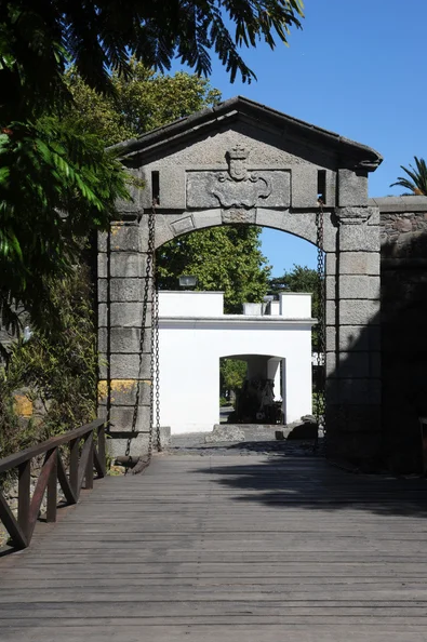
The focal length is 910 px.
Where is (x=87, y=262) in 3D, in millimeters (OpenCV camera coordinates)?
(-1511, -704, 10859)

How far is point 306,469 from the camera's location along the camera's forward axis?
9494mm

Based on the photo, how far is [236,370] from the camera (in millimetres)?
40003

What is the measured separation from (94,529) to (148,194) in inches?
209

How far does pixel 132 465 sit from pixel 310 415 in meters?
13.2

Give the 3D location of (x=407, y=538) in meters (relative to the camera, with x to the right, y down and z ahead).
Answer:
(1.26, 1.42, 5.91)

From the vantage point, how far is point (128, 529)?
633 centimetres

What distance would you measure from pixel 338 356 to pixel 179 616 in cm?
666

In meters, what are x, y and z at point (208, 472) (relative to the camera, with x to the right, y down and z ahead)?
(-0.06, 1.58, 9.45)

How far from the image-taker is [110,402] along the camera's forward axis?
10.6 metres

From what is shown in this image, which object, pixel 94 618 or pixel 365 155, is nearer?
pixel 94 618

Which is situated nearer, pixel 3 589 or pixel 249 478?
pixel 3 589

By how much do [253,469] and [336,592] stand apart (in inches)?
201

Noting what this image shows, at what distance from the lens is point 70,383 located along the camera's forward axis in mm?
10634

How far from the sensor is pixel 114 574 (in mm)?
5009

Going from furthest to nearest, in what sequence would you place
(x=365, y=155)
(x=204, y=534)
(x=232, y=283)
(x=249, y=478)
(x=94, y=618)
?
1. (x=232, y=283)
2. (x=365, y=155)
3. (x=249, y=478)
4. (x=204, y=534)
5. (x=94, y=618)

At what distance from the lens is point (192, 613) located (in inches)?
167

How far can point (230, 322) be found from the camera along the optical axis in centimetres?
2405

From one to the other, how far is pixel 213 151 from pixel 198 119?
425mm

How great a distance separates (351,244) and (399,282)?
0.83 metres

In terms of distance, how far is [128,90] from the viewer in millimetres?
25461

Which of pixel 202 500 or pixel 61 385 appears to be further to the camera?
pixel 61 385

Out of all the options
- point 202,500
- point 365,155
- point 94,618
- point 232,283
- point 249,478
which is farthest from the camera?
point 232,283
